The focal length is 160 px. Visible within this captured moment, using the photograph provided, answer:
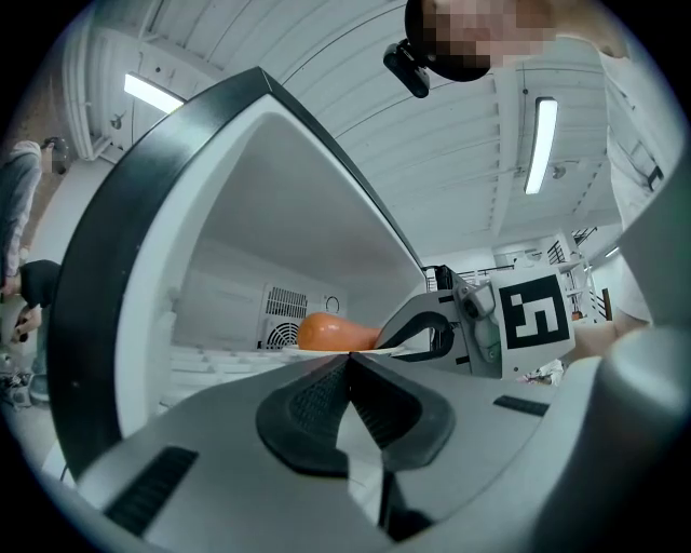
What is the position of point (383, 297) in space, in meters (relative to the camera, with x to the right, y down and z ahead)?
(0.082, 0.050, 0.355)

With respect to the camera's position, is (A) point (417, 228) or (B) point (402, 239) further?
(A) point (417, 228)

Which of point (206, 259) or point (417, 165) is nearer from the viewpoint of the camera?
point (206, 259)

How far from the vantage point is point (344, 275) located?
296 mm

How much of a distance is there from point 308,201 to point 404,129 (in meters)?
1.80

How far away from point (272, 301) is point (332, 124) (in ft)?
5.82

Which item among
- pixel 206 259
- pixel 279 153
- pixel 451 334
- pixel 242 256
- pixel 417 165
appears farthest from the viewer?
pixel 417 165

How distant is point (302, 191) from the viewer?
0.420 ft

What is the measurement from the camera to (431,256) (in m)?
3.10

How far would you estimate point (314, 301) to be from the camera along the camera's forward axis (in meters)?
0.33

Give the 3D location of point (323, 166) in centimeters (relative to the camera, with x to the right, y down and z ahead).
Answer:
(-1.7, -7.9, 10.6)

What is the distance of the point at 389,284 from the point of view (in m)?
0.32

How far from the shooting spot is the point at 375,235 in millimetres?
186

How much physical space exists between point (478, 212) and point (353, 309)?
2.93 m

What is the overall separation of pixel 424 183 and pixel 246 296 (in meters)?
2.31

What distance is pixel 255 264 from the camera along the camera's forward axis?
23.3cm

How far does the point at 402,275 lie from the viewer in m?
0.29
